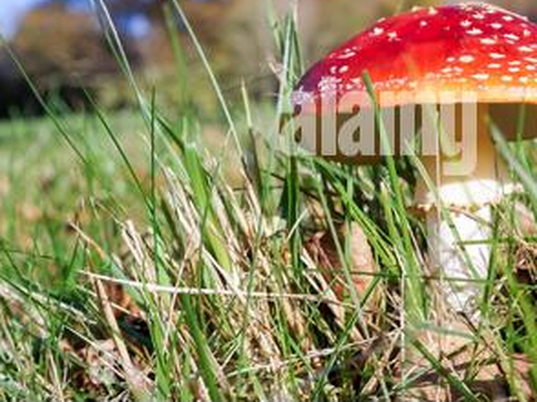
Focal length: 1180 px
**Question:** how wide is the white mushroom stem at (461, 220), more than 1 centimetre? Reply YES or NO.
**Answer:** YES

**Question:** Between the red mushroom cap at (468, 68) and the white mushroom stem at (461, 220), what's closest to the camera?
**Answer:** the red mushroom cap

**Question:** The red mushroom cap at (468, 68) is how far from the fly agaric mushroom at (461, 83)? (in cm)
**Answer:** 0.7 centimetres

